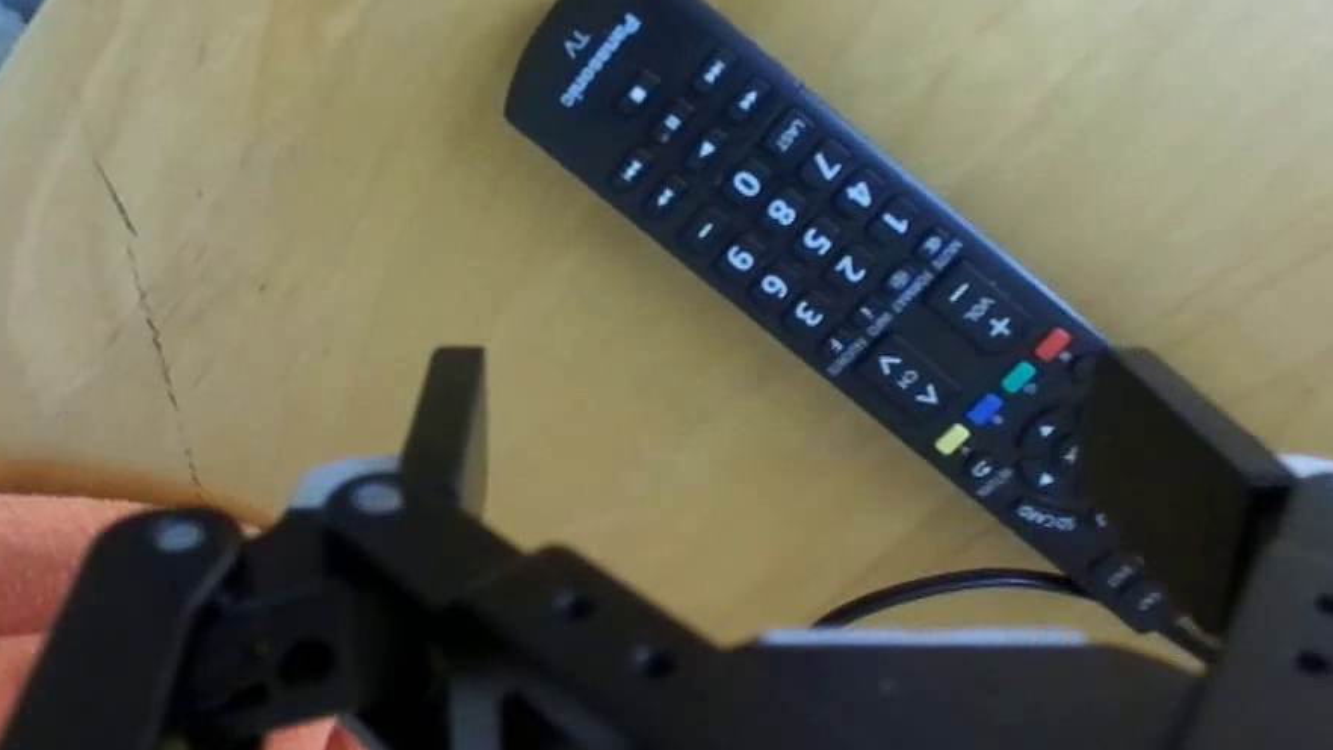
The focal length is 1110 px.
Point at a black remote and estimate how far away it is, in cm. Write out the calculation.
Pixel: (655, 99)
Opposite edges: (815, 369), (948, 209)
Size in pixels = √((948 − 815)² + (369 − 209)²) = 208 px
Actual size ≈ 5.0 cm
Distance = focal length × actual size ÷ size in pixels = 1110 × 5.0 ÷ 208 = 26.7 cm
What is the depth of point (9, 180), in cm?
31.2
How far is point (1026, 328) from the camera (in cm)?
26.4
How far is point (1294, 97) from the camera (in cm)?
26.5
